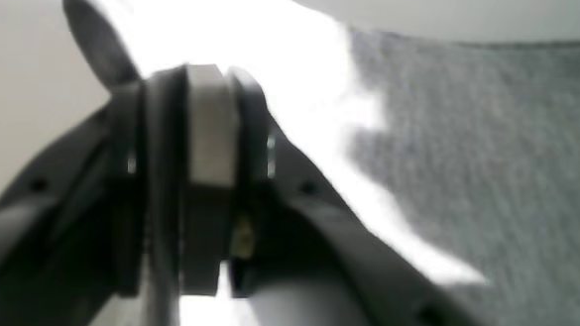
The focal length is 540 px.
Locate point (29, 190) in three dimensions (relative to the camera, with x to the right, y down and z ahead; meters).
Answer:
(-0.042, 0.005, 0.080)

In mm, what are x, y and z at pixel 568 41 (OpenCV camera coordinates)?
(78, -36, 174)

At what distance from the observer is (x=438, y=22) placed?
0.170m

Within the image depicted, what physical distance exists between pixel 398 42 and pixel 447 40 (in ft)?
0.048

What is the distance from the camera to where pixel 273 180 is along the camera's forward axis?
0.091 metres

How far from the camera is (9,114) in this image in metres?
0.154

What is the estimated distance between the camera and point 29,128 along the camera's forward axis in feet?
0.506

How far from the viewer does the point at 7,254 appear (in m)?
0.065

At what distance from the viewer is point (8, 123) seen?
15.4cm

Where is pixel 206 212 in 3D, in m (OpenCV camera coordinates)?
(-0.015, 0.009, 0.094)

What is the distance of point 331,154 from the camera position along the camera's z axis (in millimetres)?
154

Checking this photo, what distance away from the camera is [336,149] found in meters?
0.154

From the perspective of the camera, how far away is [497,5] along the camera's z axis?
17.4 centimetres
